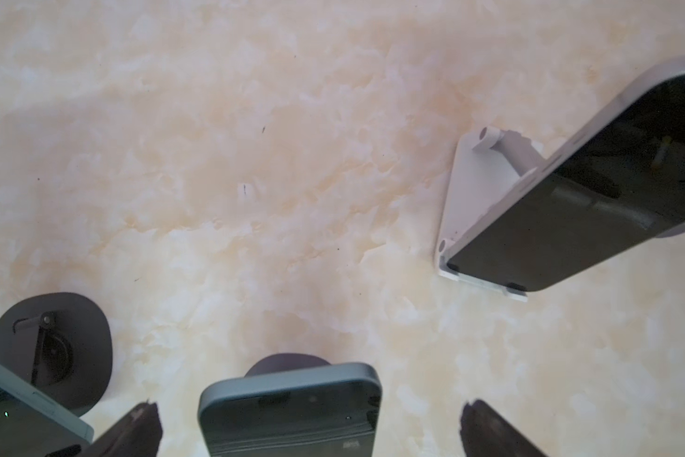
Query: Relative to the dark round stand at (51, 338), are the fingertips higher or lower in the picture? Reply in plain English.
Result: The fingertips are lower in the picture.
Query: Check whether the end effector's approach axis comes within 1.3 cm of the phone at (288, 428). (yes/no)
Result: No
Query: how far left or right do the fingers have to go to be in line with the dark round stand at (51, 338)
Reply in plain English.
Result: Lining my fingers up with the dark round stand at (51, 338) takes a sideways move of 17.1 cm left.
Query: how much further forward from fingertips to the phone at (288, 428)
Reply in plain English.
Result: Along the gripper's pointing direction, the phone at (288, 428) lies ahead of the fingertips by 1.7 cm.
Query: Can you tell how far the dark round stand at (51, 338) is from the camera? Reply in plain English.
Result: From where the picture was taken, the dark round stand at (51, 338) is about 21.1 cm away.
